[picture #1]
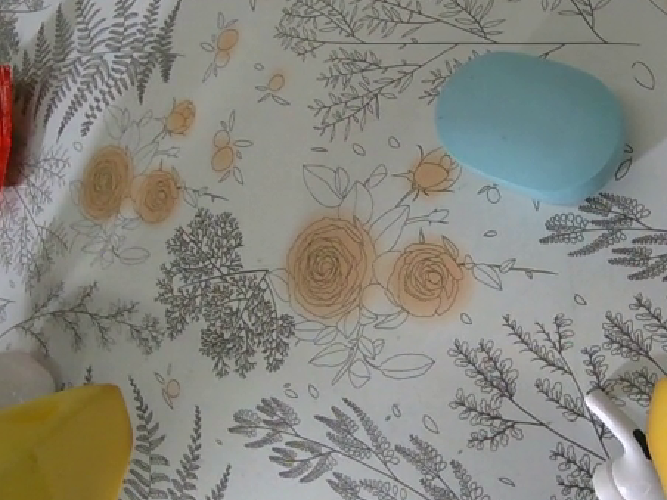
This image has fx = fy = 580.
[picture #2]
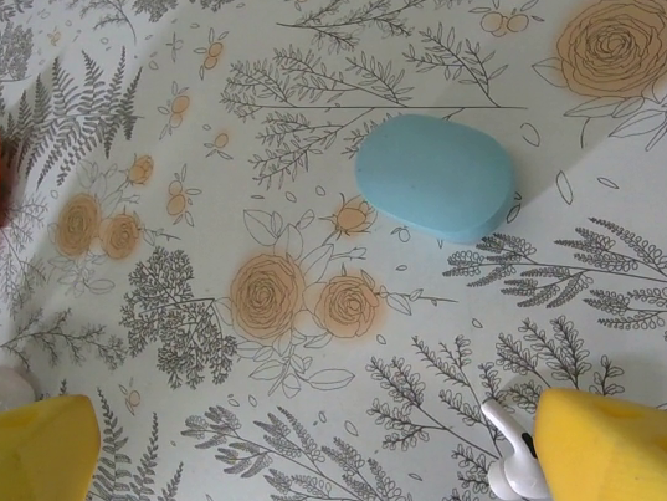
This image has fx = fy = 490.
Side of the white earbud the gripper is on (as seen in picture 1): left
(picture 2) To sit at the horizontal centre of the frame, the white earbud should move left.
